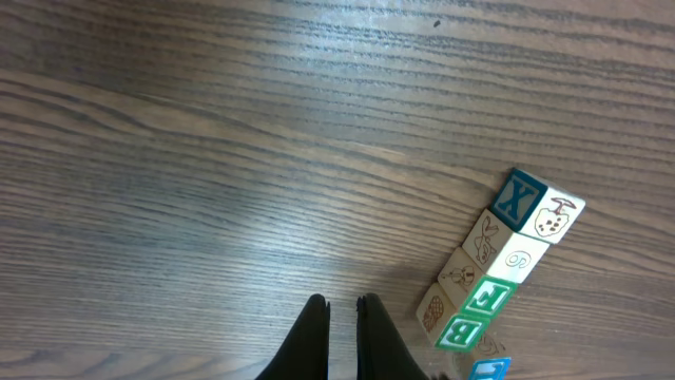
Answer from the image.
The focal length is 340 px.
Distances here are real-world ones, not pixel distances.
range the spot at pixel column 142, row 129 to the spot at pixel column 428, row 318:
20.4 centimetres
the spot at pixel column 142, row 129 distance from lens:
15.8 centimetres
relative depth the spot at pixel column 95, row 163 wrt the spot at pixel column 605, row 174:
-6.1 centimetres
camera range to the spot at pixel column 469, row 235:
21.7 centimetres
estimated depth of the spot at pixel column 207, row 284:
20.2 centimetres
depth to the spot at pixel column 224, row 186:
17.7 centimetres
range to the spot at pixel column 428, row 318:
23.2 centimetres
